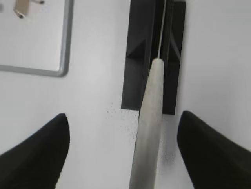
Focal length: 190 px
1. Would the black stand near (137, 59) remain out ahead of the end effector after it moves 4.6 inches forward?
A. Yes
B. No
A. Yes
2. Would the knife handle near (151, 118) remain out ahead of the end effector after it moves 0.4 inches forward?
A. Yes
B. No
A. Yes
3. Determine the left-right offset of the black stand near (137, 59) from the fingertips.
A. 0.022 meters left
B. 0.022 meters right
B. 0.022 meters right
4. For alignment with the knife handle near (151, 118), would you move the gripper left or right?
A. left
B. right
B. right
